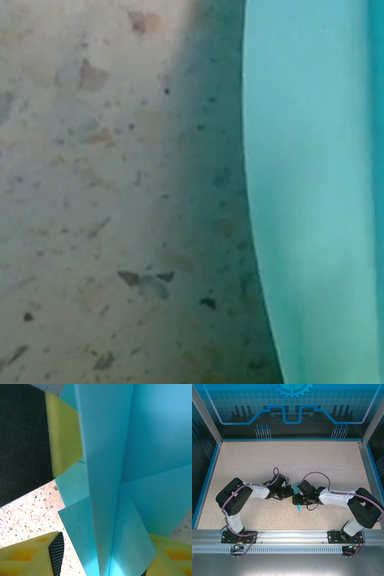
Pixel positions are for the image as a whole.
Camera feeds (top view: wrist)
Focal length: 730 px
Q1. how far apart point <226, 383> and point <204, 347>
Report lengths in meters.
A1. 0.007 meters

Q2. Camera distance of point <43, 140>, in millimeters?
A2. 68 millimeters

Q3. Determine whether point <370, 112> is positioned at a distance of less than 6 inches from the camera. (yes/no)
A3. yes

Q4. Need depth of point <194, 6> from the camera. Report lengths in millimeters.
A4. 74 millimeters

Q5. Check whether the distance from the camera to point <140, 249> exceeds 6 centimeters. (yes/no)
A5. yes

